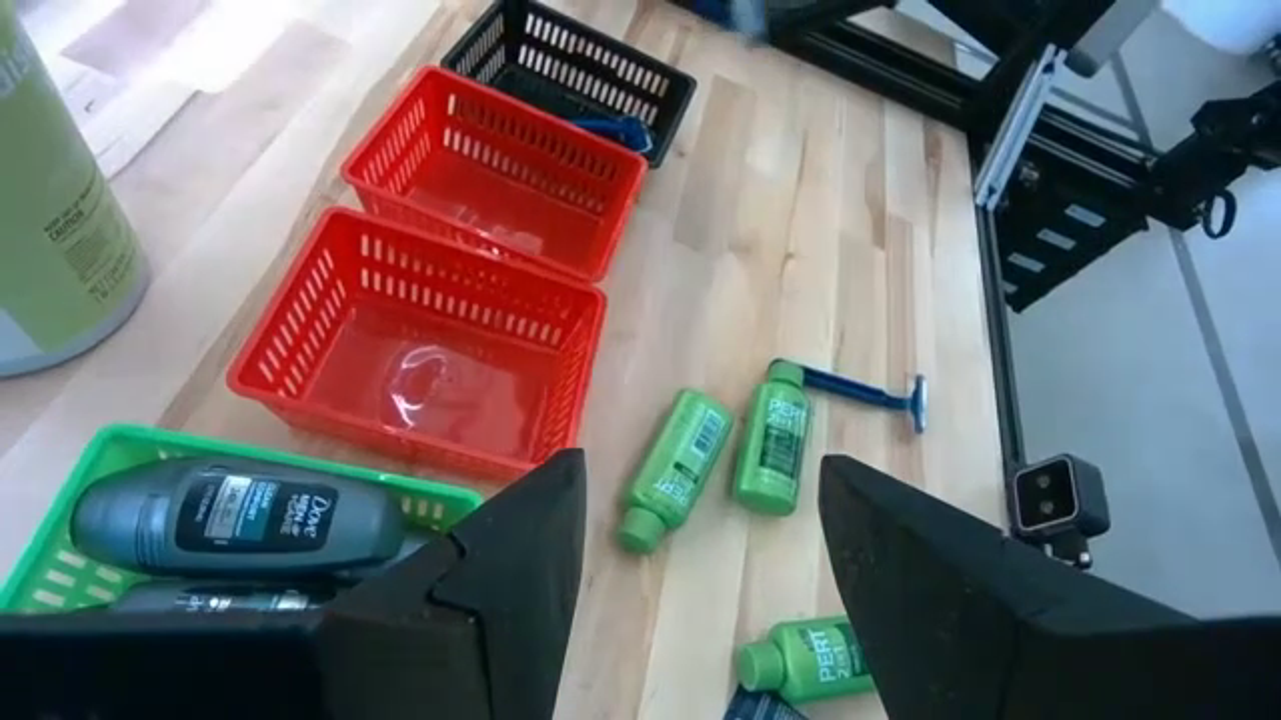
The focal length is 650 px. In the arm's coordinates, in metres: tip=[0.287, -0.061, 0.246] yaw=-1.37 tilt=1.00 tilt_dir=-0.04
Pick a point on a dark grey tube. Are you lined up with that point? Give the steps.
Dark grey tube: at (223, 513)
Where the gripper would land if lowered straight down: (488, 688)
Error right in the picture ≈ -0.114 m
Error up in the picture ≈ 0.043 m
Picture right, in the arm's axes = (cos(yaw), sin(yaw)) = (cos(-1.37), sin(-1.37)) = (0.199, -0.980)
Picture up, in the arm's axes = (-sin(yaw), cos(yaw)) = (0.980, 0.199)
Move = error right * picture right + error up * picture up = -0.114 * (0.199, -0.980) + 0.043 * (0.980, 0.199) = (0.019, 0.120) m
Goal = tip + move = (0.287, -0.061) + (0.019, 0.120) = (0.306, 0.059) m
Distance to move = sqrt(0.019^2 + 0.120^2) = 0.121 m
Lined up (within 0.02 m)? 0.121 >= 0.02, so no
